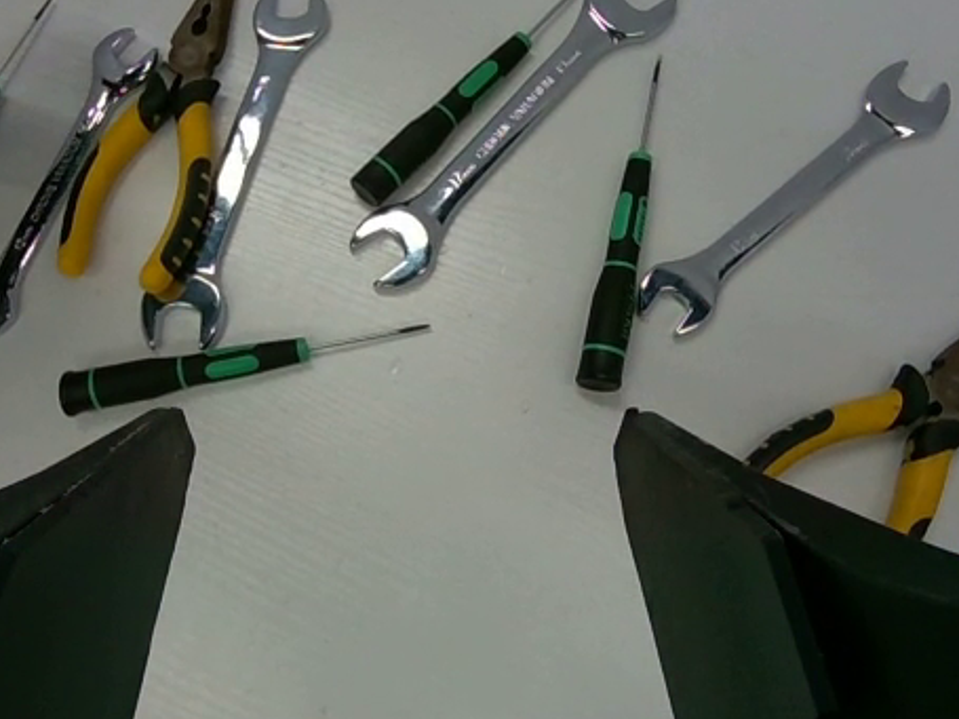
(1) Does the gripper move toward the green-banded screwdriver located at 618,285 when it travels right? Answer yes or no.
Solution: Yes.
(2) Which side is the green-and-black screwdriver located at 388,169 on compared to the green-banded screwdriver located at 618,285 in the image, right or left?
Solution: Left.
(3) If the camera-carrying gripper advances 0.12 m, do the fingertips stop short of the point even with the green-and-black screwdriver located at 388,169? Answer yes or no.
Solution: Yes.
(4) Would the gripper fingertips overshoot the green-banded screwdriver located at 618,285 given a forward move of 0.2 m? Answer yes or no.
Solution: Yes.
